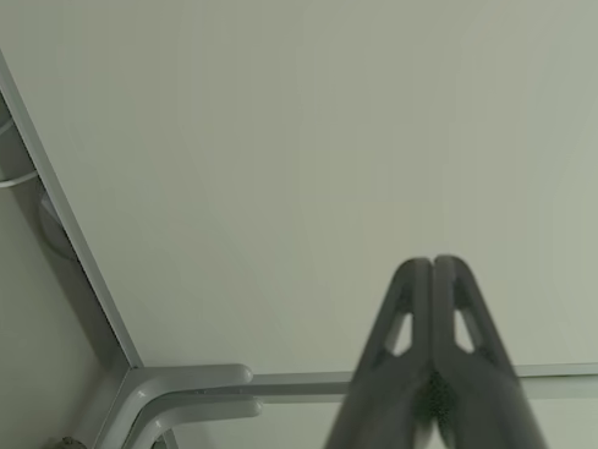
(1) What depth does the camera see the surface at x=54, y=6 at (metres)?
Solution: 0.679 metres.
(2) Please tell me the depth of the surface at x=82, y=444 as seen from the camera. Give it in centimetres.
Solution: 89.4 centimetres.
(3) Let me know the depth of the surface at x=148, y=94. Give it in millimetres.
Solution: 712 millimetres.
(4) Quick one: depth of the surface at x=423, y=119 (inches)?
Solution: 25.9 inches.
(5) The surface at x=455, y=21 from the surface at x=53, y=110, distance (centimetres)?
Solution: 45.9 centimetres.
